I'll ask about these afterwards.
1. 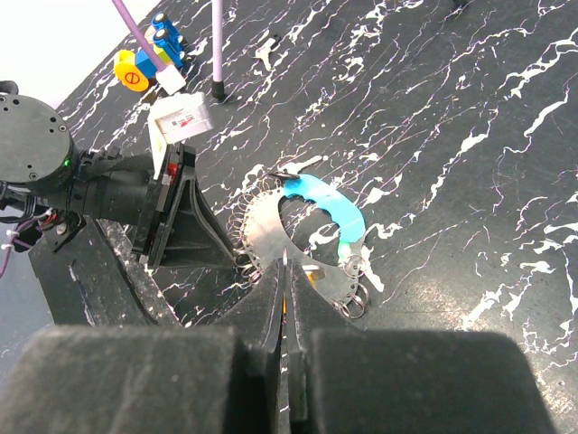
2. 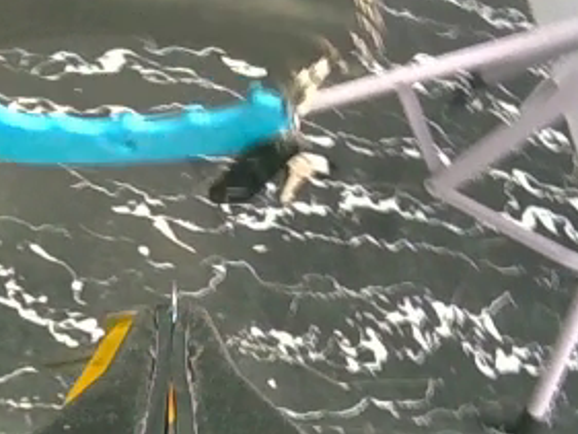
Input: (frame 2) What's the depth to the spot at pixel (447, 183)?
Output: Approx. 67.1 centimeters.
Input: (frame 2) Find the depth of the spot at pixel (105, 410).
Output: Approx. 9.3 centimeters.
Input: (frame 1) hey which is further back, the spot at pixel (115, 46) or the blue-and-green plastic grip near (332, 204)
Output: The spot at pixel (115, 46).
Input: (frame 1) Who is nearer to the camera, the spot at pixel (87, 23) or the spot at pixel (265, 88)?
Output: The spot at pixel (265, 88).
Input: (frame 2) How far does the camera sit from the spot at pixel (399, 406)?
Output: Approx. 61.1 centimeters.
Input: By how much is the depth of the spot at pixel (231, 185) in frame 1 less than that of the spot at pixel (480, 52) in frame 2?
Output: 8.6 centimeters.
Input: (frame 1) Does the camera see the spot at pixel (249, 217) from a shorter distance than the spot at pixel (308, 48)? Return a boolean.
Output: True
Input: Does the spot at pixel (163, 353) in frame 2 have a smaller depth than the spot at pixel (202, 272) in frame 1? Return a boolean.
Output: True
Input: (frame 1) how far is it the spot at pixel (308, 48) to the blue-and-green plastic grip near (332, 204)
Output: Approx. 26.2 centimeters.
